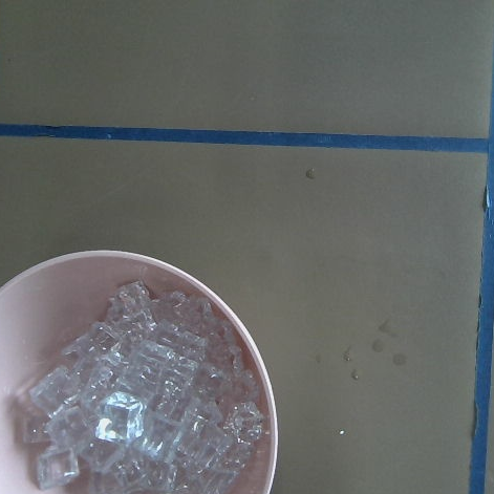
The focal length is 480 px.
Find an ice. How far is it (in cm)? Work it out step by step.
Pixel: (58, 464)
Edges: (36, 470), (76, 461)
Apparent size = √((76 − 36)² + (470 − 461)²) = 41 px
True size ≈ 2.9 cm
Depth = focal length × true size / apparent size = 480 × 2.9 / 41 = 34.0 cm
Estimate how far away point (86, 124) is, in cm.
38.4
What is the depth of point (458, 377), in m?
0.341
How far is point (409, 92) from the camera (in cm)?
35.4
